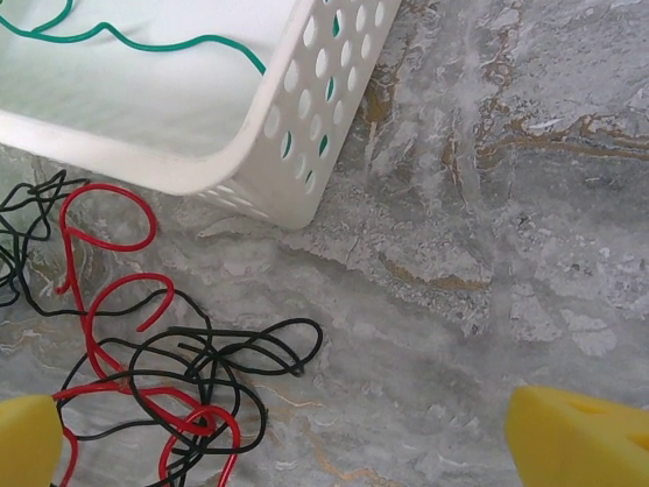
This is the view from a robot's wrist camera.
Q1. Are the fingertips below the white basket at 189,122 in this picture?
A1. yes

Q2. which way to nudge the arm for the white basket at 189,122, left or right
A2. left

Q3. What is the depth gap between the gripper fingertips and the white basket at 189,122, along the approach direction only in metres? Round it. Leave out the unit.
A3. 0.15

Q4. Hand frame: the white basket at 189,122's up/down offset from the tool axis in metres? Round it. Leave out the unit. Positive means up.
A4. 0.03

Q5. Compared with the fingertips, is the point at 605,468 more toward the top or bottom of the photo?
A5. bottom

